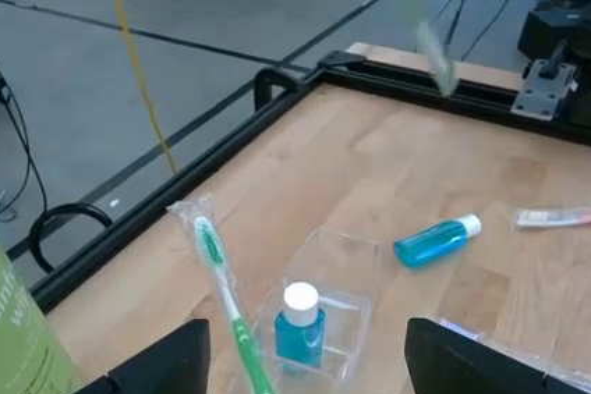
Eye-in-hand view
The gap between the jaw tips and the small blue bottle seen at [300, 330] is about 22 cm.
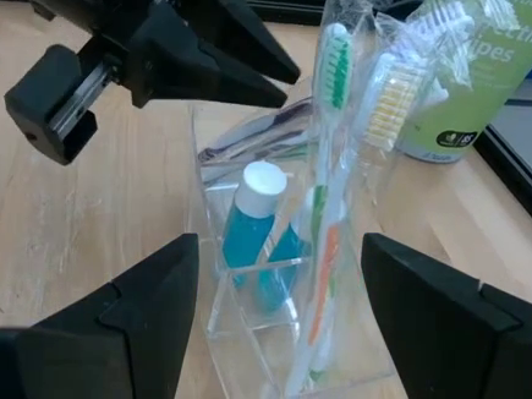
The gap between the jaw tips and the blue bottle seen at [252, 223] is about 8 cm.
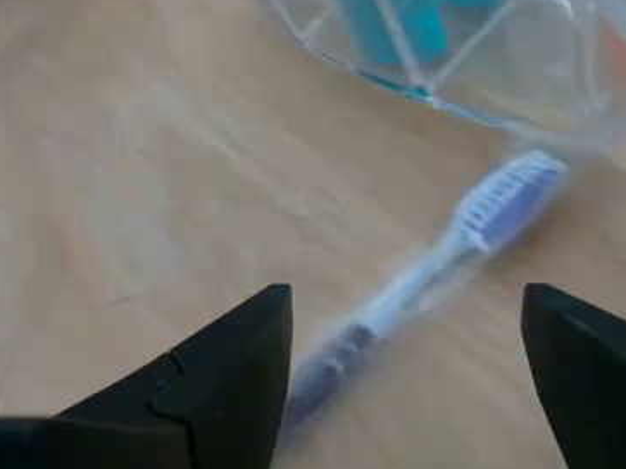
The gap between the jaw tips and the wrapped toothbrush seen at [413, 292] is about 4 cm.
